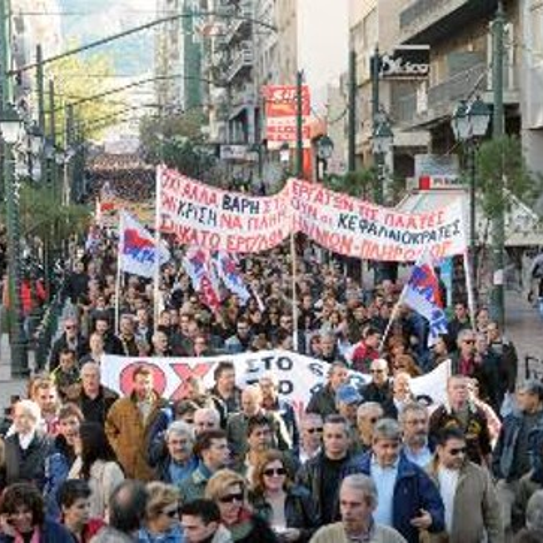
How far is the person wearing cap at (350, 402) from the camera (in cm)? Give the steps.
Edges: (350, 383), (350, 427)
True span ≈ 32.4 cm
Span in the image = 427 − 383 = 44 px
Focal length ≈ 1650 px
Depth = focal length × true span ÷ span in the image = 1650 × 32.4 ÷ 44 = 1215.0 cm
